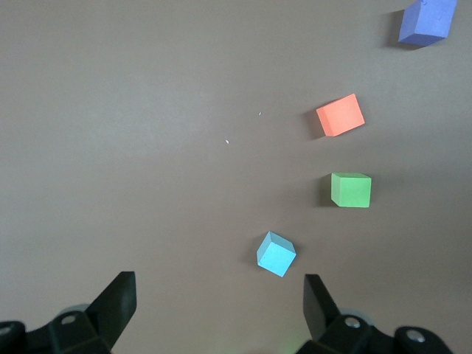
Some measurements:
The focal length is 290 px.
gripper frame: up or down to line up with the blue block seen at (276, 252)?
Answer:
The gripper should go down.
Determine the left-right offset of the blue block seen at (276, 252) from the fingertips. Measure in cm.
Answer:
Around 8.7 cm to the right.
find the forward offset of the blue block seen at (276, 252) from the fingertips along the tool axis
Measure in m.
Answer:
Approx. 0.414 m.
